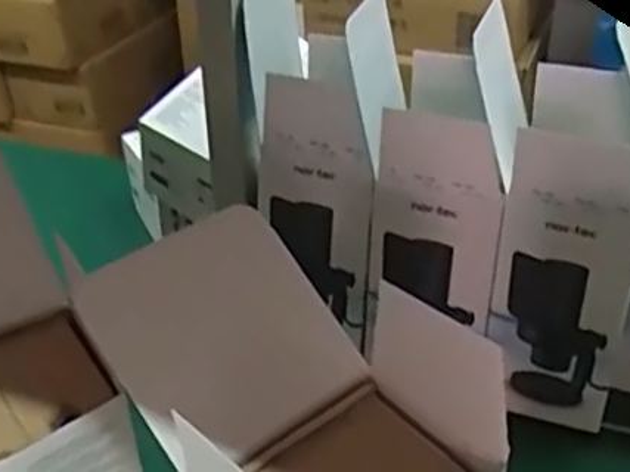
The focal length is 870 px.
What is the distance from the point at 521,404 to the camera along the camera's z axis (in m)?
0.824

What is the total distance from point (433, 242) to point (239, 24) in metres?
0.256

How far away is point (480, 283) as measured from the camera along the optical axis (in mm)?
781

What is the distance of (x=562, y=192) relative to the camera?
70.5cm

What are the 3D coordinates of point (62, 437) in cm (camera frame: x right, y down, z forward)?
(-15.4, 12.3, 52.8)

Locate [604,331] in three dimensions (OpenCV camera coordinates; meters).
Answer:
(0.251, 0.083, 0.758)

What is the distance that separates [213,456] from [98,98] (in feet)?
5.845

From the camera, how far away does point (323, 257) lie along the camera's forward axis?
83.7 centimetres

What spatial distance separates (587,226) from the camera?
709 mm

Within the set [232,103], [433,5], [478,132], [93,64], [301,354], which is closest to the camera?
[301,354]

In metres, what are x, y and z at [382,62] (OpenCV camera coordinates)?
(0.061, -0.156, 0.782)

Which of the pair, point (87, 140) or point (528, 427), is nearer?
point (528, 427)

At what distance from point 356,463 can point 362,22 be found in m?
0.382

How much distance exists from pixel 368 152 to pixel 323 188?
69 mm

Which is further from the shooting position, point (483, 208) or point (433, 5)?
point (433, 5)

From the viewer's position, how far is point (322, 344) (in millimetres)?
561

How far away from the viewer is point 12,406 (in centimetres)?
55.7

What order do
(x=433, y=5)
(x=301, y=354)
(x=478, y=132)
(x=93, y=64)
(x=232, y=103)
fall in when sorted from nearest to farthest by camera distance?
(x=301, y=354)
(x=478, y=132)
(x=232, y=103)
(x=433, y=5)
(x=93, y=64)

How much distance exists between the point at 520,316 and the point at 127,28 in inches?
60.03

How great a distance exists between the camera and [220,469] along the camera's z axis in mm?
434

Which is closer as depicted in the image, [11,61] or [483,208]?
[483,208]

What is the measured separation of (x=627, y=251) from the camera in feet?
2.344

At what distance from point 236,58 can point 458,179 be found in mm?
220
